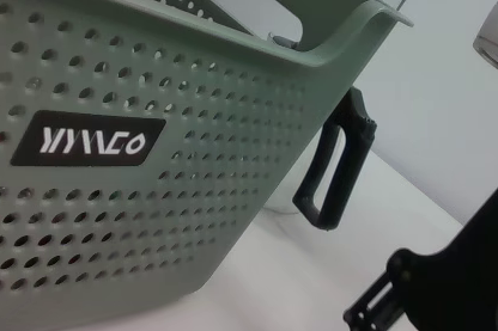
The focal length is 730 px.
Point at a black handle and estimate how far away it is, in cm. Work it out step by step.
Position in the image: (351, 118)
Edge pixels: (311, 222), (362, 100)
Span in pixels = √((362 − 311)² + (222 − 100)²) = 132 px
Real span ≈ 10.1 cm
Distance = focal length × real span ÷ span in pixels = 730 × 10.1 ÷ 132 = 55.9 cm
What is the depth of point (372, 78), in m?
0.998
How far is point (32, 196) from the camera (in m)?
0.247
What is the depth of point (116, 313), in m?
0.336
